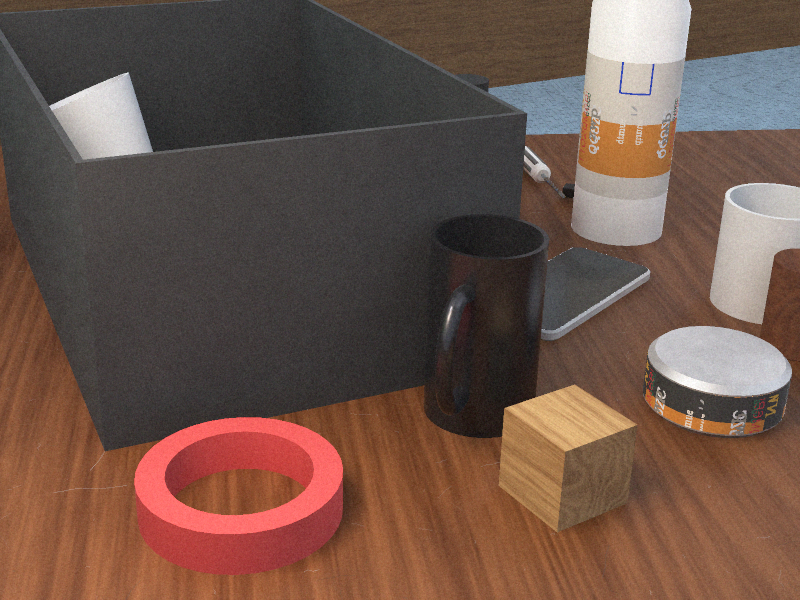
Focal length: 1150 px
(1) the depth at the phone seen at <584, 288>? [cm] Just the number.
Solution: 84.3
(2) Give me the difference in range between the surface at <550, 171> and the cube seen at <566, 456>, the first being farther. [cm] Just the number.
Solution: 49.7
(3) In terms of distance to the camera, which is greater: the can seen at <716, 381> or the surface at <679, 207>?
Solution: surface at <679, 207>
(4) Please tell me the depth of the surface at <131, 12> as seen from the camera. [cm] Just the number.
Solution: 92.7
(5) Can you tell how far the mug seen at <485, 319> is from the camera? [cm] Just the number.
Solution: 63.7
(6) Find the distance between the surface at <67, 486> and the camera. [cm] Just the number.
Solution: 61.6
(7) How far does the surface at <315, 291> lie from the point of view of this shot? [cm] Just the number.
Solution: 66.3
